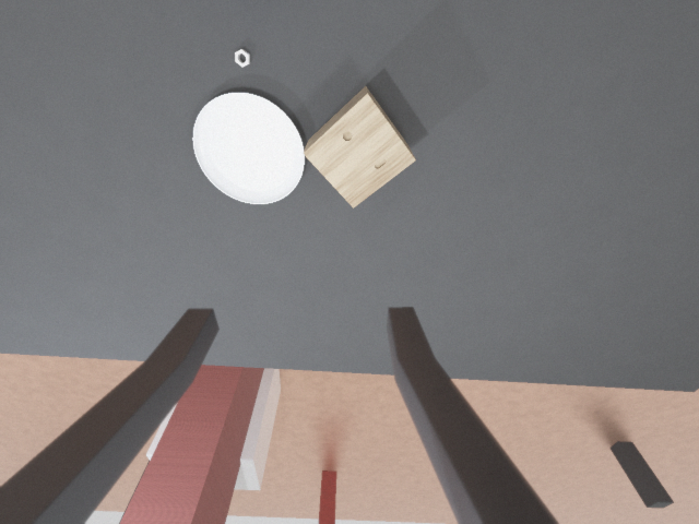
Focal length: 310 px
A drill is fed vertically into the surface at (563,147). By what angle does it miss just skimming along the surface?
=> 90 deg
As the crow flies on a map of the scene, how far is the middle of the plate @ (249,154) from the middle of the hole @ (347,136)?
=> 14.6 cm
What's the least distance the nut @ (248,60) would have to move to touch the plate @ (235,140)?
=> 2.9 cm
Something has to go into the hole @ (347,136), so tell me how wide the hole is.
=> 1.2 cm
